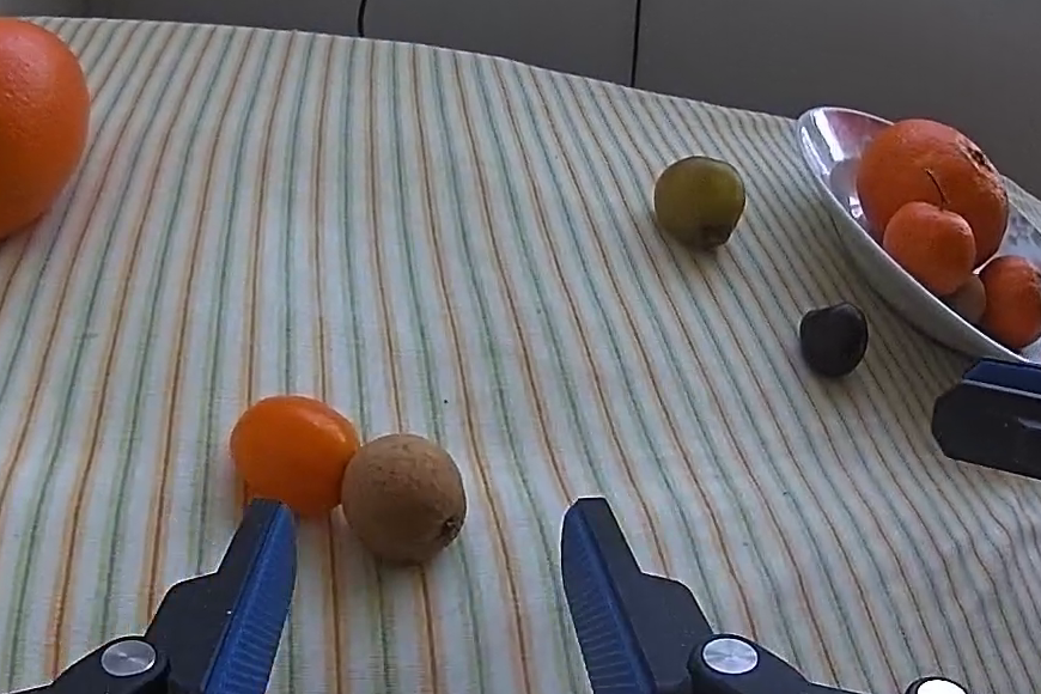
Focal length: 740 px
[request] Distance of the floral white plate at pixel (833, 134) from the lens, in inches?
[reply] 11.9 inches.
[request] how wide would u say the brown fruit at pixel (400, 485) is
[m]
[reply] 0.024 meters.
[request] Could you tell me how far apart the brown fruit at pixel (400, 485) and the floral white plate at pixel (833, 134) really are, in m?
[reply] 0.284 meters.
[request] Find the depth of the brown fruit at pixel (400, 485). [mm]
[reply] 138 millimeters.
